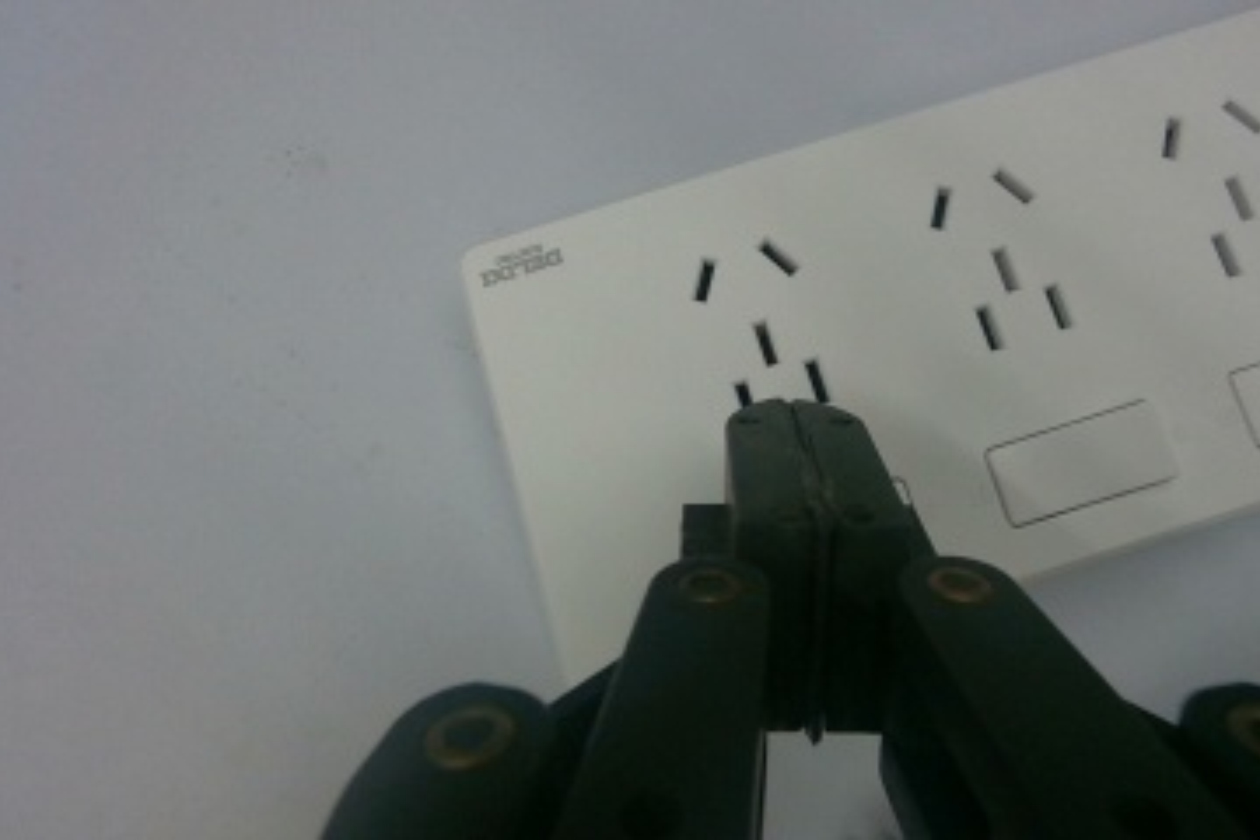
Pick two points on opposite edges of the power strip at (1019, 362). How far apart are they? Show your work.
Actual size ≈ 8.4 cm
Edge pixels: (942, 105), (1079, 557)
Size in the image = √((1079 − 942)² + (557 − 105)²) = 472 px
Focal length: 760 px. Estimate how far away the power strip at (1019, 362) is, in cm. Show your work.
Depth = focal length × actual size ÷ size in the image = 760 × 8.4 ÷ 472 = 13.5 cm
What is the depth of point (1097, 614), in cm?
14.8
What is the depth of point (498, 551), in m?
0.15
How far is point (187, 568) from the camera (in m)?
0.15
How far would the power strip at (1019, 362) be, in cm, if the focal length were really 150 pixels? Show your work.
Depth = focal length × actual size ÷ size in the image = 150 × 8.4 ÷ 472 = 2.7 cm
